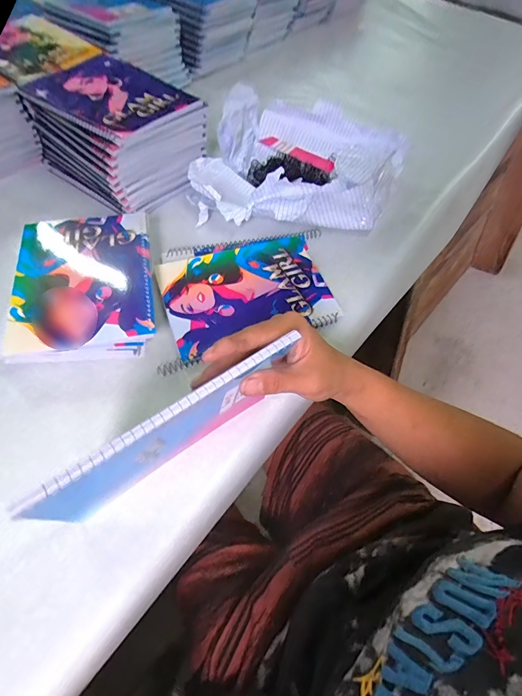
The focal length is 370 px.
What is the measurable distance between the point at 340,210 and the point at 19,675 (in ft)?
1.85

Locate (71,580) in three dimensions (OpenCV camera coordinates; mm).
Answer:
(-148, 182, 292)

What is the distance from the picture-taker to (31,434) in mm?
355

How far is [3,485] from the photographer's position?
0.33 meters

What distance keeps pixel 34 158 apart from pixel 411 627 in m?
0.74

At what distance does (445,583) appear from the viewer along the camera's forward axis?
254mm

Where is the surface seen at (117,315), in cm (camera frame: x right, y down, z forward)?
(-15.1, -3.4, 39.2)

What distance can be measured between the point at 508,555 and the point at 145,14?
939 mm

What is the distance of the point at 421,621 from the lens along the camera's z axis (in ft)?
0.79

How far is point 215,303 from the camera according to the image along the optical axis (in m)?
0.44

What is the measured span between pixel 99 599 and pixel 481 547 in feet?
0.95

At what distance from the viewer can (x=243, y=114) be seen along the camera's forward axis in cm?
56.3

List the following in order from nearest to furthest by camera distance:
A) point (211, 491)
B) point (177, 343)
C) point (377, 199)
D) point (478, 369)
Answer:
point (211, 491) → point (177, 343) → point (377, 199) → point (478, 369)

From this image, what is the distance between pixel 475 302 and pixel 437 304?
0.17 meters

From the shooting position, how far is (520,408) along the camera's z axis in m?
1.37

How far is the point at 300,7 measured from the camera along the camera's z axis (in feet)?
2.87

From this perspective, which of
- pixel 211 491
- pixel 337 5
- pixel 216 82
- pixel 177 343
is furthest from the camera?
pixel 337 5

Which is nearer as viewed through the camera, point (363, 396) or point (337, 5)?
point (363, 396)

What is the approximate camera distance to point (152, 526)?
12.51 inches

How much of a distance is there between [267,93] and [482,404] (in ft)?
4.15

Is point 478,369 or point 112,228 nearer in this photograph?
point 112,228

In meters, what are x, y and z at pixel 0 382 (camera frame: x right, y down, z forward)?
(-0.261, 0.035, 0.374)

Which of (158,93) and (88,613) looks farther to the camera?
(158,93)
